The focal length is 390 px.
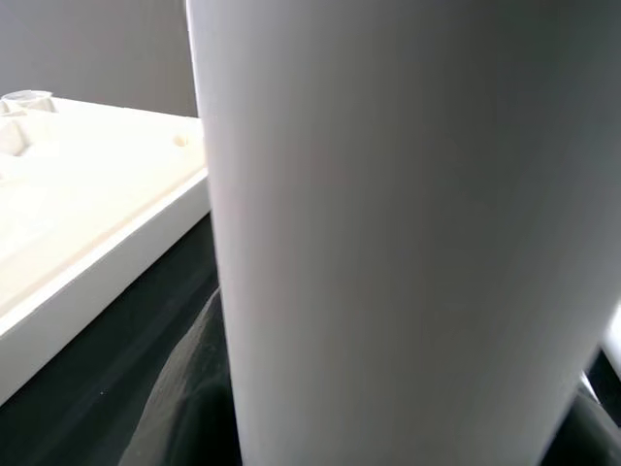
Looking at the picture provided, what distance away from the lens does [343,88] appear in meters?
0.047

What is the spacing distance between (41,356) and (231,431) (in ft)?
0.570

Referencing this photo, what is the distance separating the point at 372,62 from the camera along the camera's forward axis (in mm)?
45

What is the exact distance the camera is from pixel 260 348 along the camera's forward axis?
6.5 centimetres

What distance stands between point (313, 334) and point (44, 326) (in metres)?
0.193

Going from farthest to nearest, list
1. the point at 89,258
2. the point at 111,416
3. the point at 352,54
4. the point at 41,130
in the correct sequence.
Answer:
1. the point at 41,130
2. the point at 89,258
3. the point at 111,416
4. the point at 352,54

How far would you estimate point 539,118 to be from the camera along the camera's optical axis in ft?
0.146

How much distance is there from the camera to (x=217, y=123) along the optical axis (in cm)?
5.8

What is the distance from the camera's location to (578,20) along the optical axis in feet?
0.134

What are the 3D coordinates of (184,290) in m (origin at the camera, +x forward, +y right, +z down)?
(0.238, -0.076, 0.039)

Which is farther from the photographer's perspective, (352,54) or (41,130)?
(41,130)

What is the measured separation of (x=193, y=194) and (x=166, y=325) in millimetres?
135

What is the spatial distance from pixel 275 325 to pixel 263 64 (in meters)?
0.038

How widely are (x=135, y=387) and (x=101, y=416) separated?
0.055 ft

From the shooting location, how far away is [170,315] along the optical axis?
218mm

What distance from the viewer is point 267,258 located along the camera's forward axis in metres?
0.059

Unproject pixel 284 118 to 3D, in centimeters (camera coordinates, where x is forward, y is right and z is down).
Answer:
(5.1, -0.3, -1.4)

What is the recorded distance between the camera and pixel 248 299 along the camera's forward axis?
0.064 meters

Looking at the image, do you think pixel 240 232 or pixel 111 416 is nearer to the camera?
pixel 240 232

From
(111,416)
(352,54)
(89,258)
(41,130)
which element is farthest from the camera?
(41,130)

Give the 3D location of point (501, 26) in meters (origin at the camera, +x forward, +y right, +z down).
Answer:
(0.041, 0.020, -0.021)

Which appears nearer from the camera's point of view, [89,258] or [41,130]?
[89,258]

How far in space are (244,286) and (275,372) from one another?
0.015m
